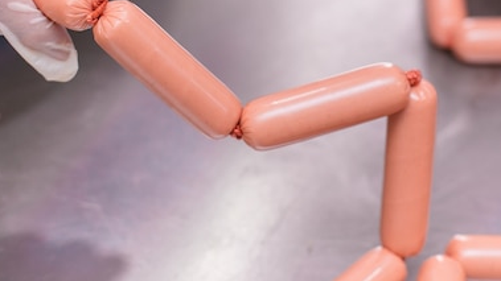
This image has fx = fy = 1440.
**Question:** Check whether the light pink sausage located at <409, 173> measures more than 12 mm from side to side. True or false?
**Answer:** true

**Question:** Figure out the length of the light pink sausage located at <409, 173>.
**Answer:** 97 mm

